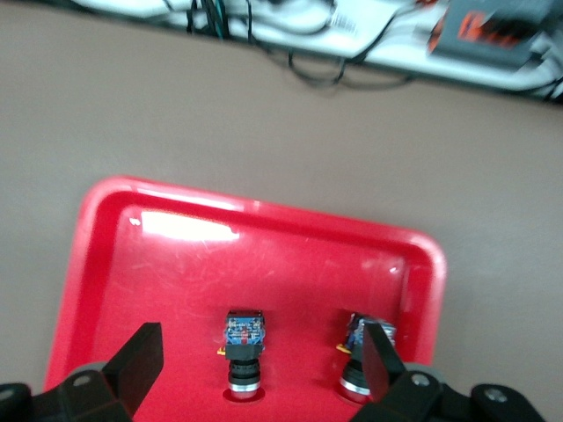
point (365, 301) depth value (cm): 33.6
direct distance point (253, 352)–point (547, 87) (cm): 40.6
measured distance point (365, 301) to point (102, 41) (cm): 36.6
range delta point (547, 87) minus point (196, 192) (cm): 5.7
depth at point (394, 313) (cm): 33.8
